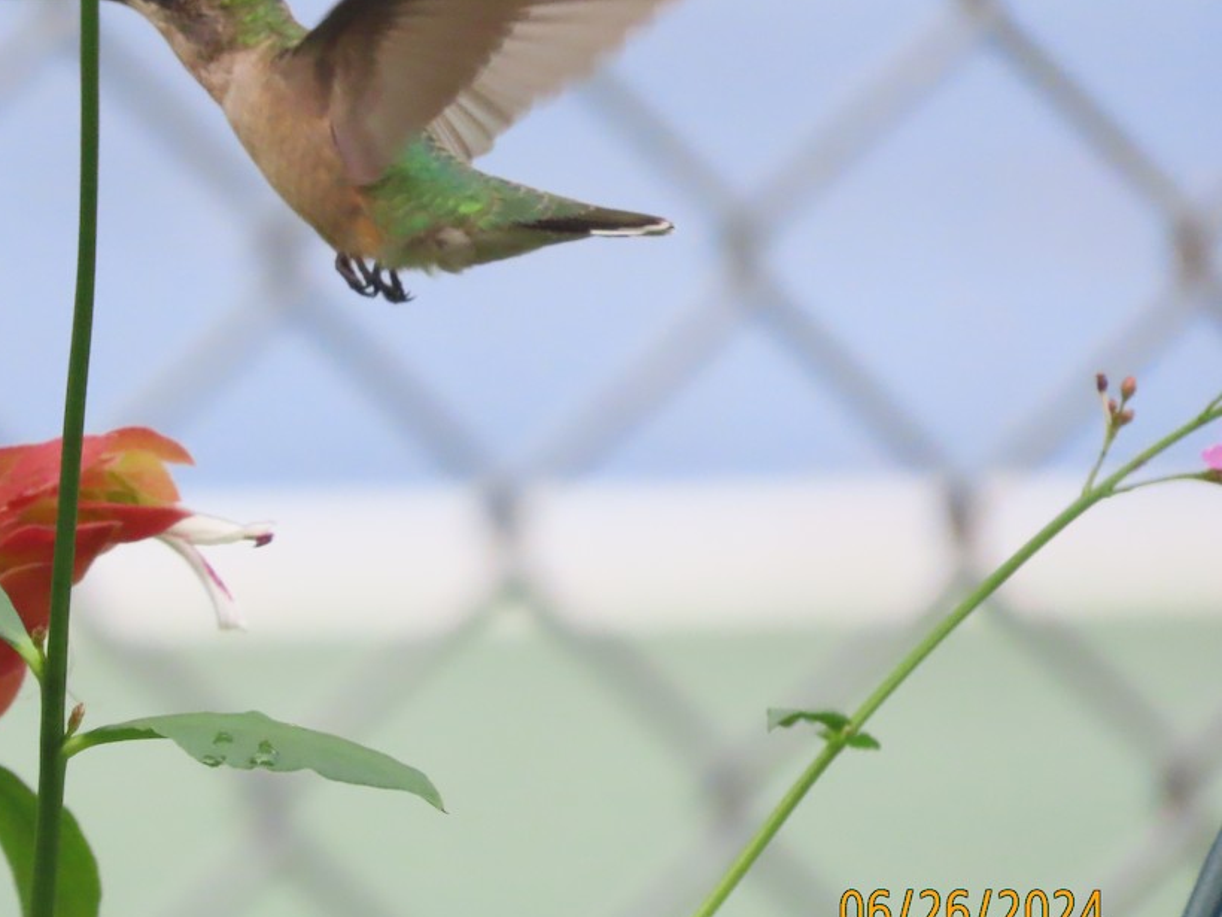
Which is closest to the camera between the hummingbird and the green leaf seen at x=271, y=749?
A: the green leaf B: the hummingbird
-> A
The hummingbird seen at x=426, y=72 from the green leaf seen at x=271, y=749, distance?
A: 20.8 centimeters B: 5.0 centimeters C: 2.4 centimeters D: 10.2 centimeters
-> D
